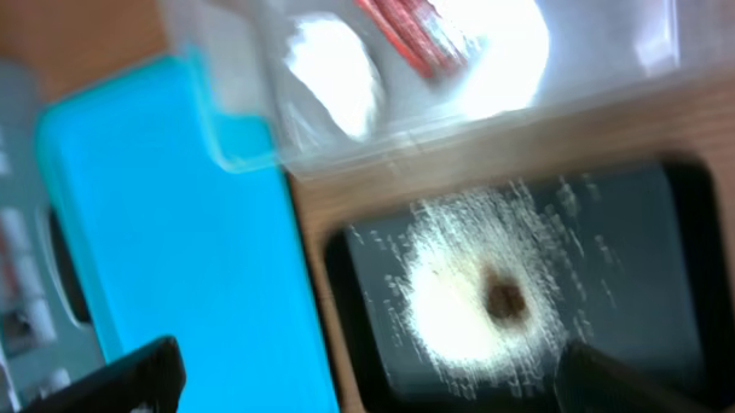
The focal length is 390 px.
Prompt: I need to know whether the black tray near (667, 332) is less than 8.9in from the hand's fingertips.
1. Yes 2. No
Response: 2

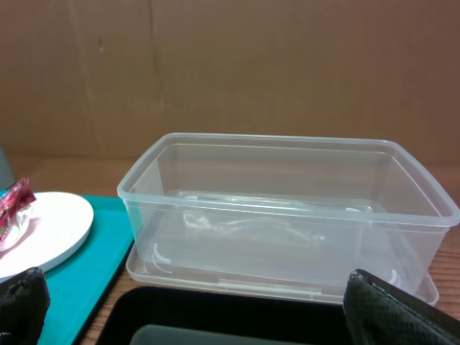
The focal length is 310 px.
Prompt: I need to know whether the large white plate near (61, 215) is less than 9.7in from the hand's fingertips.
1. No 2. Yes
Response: 1

